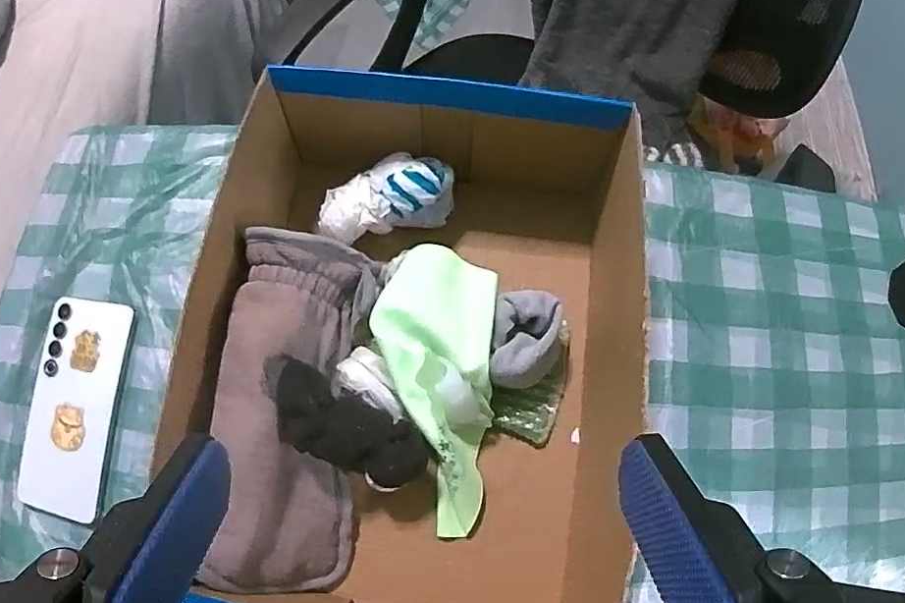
To put the grey sock @ <529, 339> where the grey folded garment @ <270, 492> is, should it go right or left in the photo?
Left.
Compared with the light green cloth @ <436, 334>, is the grey folded garment @ <270, 492> further right or left in the photo?
Left.
In the image, should the grey sock @ <529, 339> move up or down to reach the grey folded garment @ <270, 492>?
Down.
Someone wants to drag the grey sock @ <529, 339> to the white-and-blue sock ball. Do they drag it right or left in the picture?
Left.
In this image, would the black sock @ <347, 422> be right or left of the grey sock @ <529, 339>?
Left.
Should the light green cloth @ <436, 334> go down or up in the frame in order to reach the white-and-blue sock ball?
Up.
Toward the white-and-blue sock ball in the image: is the black sock @ <347, 422> moved up or down?
Up.
Is the black sock @ <347, 422> narrower than a width of 70 mm? Return a boolean.
True
